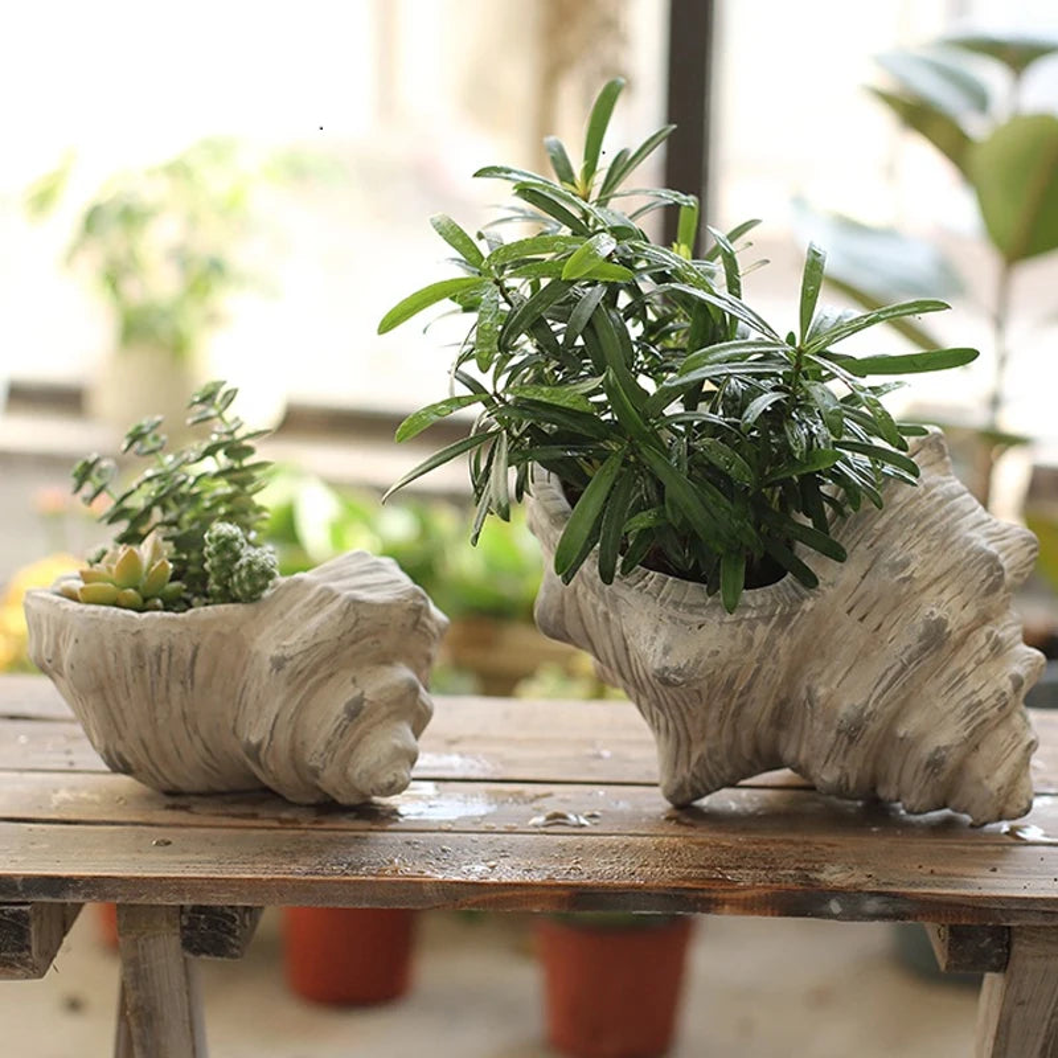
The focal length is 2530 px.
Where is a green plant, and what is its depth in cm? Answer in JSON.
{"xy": [659, 381], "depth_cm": 139.4}
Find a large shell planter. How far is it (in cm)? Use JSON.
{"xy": [831, 656], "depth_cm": 137.6}
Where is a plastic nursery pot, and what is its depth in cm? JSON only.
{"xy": [348, 954], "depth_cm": 206.1}
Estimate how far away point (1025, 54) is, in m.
2.025
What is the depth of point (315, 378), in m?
2.764
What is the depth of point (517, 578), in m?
2.309
